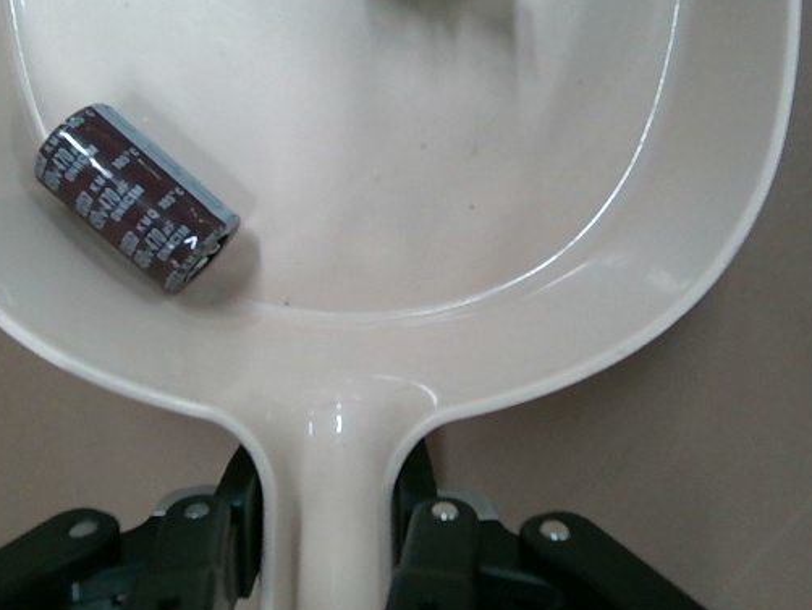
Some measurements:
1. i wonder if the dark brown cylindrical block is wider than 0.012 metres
yes
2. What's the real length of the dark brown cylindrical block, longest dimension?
0.057 metres
